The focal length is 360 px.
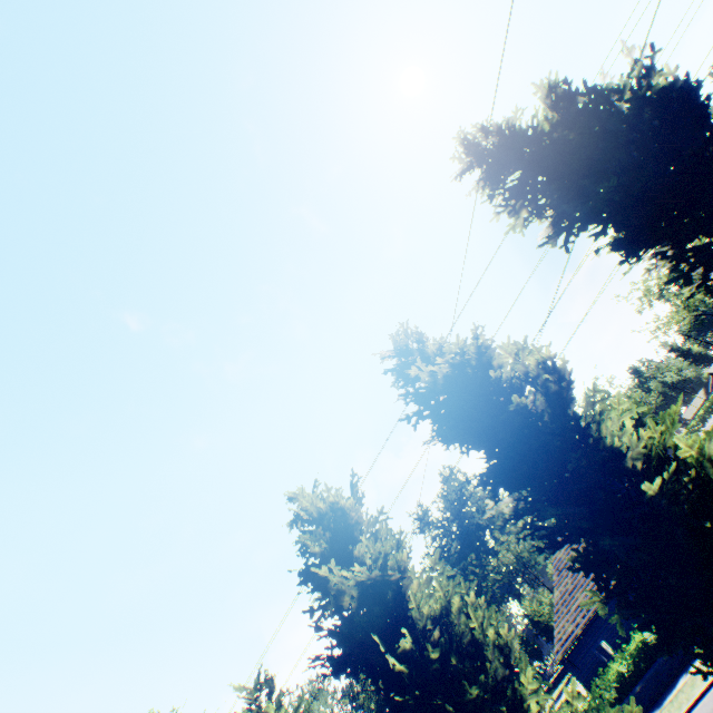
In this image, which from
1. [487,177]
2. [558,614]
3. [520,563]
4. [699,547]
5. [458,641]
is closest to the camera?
[699,547]

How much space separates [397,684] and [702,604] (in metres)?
6.14

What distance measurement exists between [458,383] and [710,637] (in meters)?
5.27

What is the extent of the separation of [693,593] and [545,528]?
2.21 metres

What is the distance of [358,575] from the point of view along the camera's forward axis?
8.76 m

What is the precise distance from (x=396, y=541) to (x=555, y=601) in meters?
22.9

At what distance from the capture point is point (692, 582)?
5.01 metres

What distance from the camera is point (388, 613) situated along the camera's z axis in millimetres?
8234

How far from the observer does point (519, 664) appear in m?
8.22

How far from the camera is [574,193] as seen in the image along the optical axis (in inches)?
309

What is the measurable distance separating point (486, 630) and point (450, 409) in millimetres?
4441

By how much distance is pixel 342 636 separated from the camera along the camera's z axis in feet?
26.8

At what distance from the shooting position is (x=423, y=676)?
697 centimetres

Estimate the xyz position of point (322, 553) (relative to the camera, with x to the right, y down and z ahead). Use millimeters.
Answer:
(-902, 5223, 9469)

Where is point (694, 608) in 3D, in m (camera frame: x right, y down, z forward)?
(4.38, 3.27, 4.62)

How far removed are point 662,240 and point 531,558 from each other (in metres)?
81.1

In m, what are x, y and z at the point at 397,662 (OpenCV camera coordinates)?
(0.78, 5.86, 6.83)

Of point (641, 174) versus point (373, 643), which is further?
point (373, 643)

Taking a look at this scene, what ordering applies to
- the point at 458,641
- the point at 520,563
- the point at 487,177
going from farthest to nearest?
the point at 520,563 → the point at 487,177 → the point at 458,641

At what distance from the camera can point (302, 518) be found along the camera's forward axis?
1065cm

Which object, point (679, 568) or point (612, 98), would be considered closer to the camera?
point (679, 568)

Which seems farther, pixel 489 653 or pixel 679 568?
pixel 489 653

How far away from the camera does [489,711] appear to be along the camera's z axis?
6.45m
